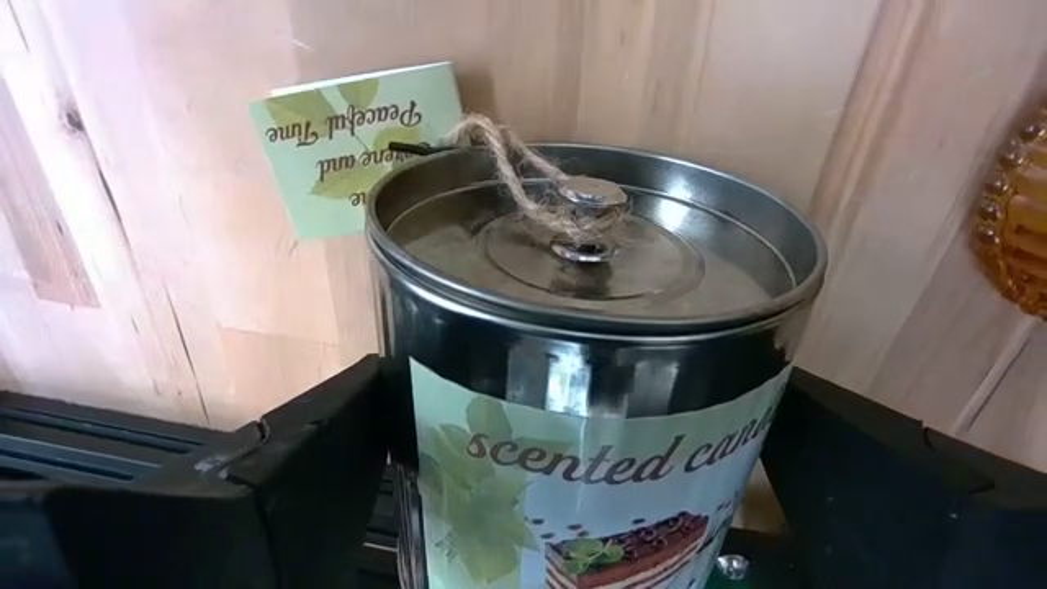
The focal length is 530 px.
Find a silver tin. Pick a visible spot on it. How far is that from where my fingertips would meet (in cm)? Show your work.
Where the fingertips would meet: at (576, 392), depth ≈ 11.0 cm
Silver tin: at (660, 328), depth ≈ 6.5 cm
Forward = object depth - fingertip depth = 6.5 - 11.0 = -4.5 cm
Right of the fingertips ≈ 0.6 cm
Down from the fingertips ≈ -1.6 cm
Straight-line distance = √(forward² + right² + down²) = √((-4.5)² + 0.6² + (-1.6)²) = 4.8 cm
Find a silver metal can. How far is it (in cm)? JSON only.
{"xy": [586, 360], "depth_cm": 6.8}
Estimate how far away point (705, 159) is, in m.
0.131
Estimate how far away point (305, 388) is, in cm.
19.4
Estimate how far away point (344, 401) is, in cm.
8.3
